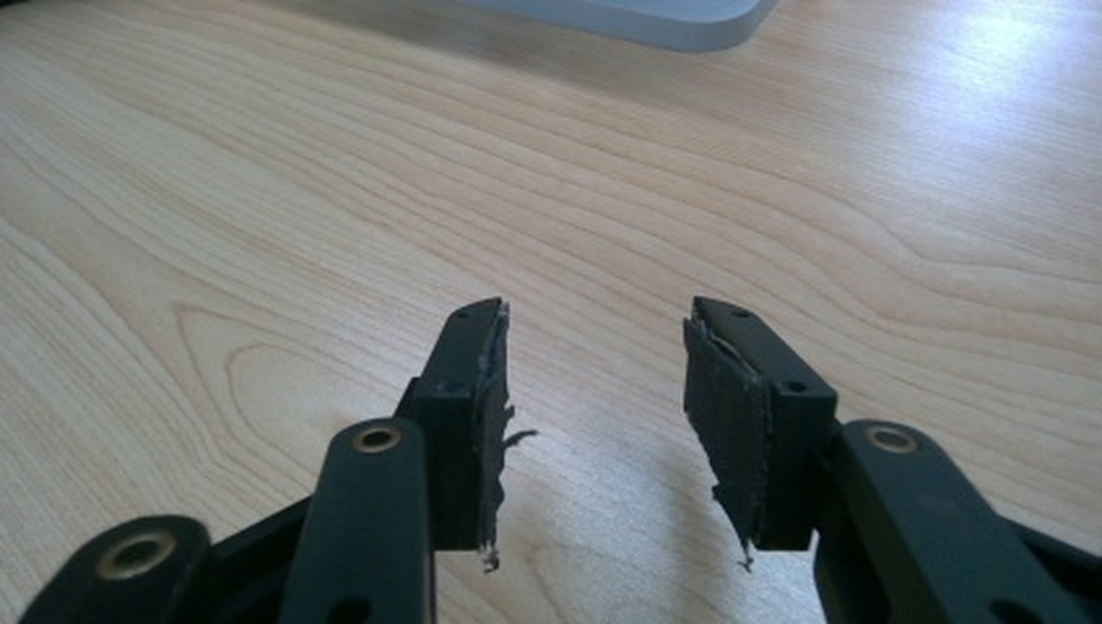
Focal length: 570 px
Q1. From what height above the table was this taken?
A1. 12.2cm

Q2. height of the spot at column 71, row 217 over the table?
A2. 0.0cm

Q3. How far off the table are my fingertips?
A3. 2.8cm

